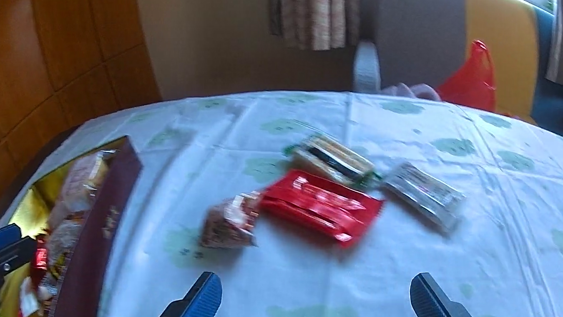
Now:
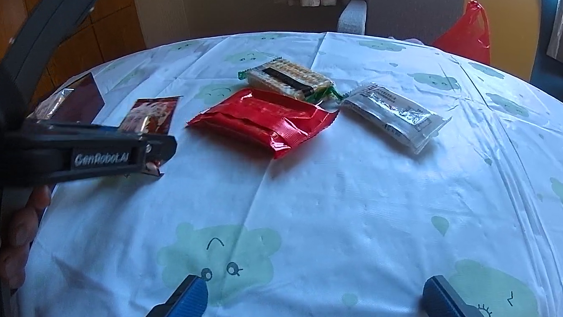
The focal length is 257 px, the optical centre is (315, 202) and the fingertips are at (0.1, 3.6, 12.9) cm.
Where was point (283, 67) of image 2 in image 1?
[326, 147]
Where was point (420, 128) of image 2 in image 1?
[448, 208]
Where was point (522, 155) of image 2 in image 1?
[528, 213]
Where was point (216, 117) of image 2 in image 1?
[278, 205]
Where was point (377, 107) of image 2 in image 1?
[412, 189]
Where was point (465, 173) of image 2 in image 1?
[483, 243]
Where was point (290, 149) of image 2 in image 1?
[352, 239]
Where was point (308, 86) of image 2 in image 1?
[353, 171]
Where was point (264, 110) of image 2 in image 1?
[321, 198]
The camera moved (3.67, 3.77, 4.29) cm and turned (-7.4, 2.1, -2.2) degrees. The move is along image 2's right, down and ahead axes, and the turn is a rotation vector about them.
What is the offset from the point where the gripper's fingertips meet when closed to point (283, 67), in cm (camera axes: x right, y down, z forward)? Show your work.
Match in image 1: (326, 147)
Lens distortion: too large to triangulate
Depth by eye ≈ 22.9 cm
Right of the camera ≈ -3.2 cm
Down from the camera ≈ -13.3 cm
From the fingertips = (right, down, depth) − fingertips = (-3.2, -13.3, 22.9) − (0.1, 3.6, 12.9) = (-3.3, -16.9, 10.0) cm
Between the fingers? no
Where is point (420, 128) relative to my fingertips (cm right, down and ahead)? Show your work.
Match in image 1: (448, 208)
Lens distortion: too large to triangulate
Depth by eye ≈ 17.5 cm
Right of the camera ≈ 7.9 cm
Down from the camera ≈ -5.5 cm
From the fingertips = (right, down, depth) − fingertips = (7.9, -5.5, 17.5) − (0.1, 3.6, 12.9) = (7.8, -9.1, 4.6) cm
Between the fingers? no
